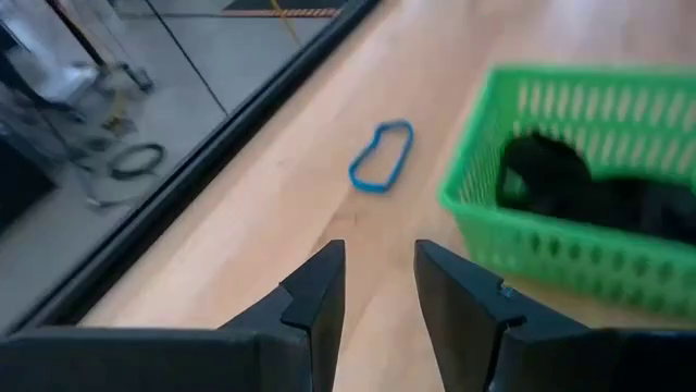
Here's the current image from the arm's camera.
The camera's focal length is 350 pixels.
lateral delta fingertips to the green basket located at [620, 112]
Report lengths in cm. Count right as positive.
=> 12.9
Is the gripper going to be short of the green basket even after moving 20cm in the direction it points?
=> No.
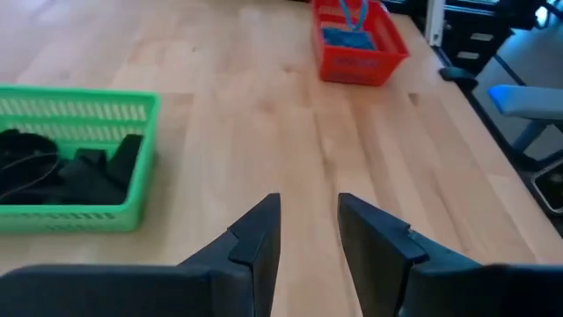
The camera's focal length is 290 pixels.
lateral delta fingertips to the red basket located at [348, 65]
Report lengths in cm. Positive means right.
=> 7.1
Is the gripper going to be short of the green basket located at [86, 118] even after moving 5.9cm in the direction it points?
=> Yes.
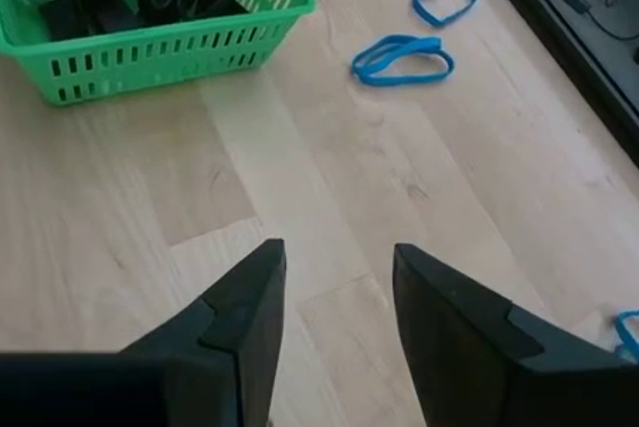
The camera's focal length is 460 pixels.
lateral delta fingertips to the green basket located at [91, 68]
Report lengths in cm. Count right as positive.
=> -10.9
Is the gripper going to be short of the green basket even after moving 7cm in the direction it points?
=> Yes.
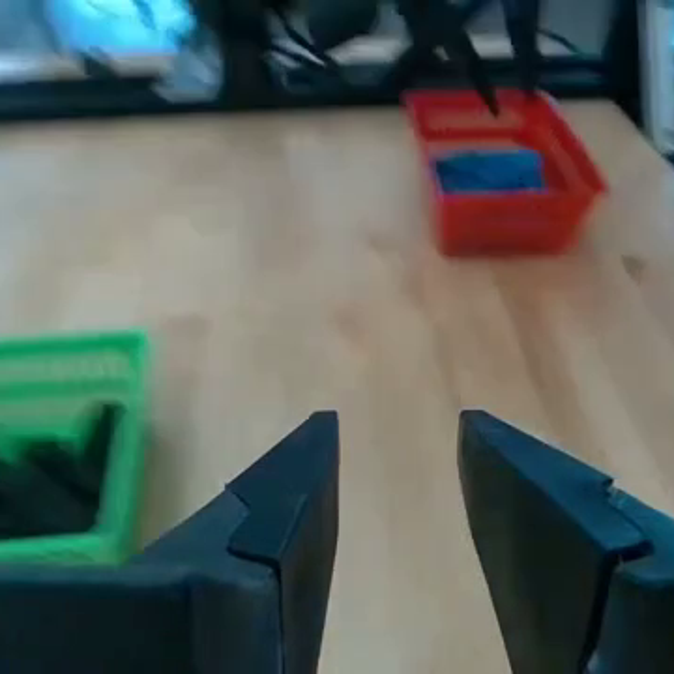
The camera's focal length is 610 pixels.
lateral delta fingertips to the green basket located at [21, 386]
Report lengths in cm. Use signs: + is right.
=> -17.2
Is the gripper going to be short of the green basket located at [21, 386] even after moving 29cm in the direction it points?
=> No.
